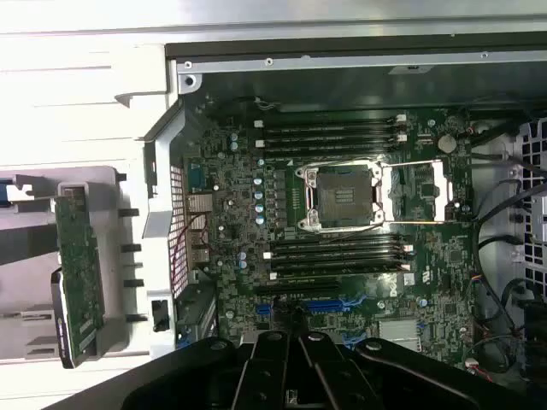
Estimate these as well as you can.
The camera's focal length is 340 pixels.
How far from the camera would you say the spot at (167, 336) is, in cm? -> 21.0 cm
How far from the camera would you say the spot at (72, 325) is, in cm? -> 29.8 cm
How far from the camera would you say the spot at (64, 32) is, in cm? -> 36.6 cm
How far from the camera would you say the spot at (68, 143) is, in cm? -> 37.0 cm
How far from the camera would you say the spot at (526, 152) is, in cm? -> 37.0 cm
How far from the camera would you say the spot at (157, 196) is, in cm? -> 22.2 cm
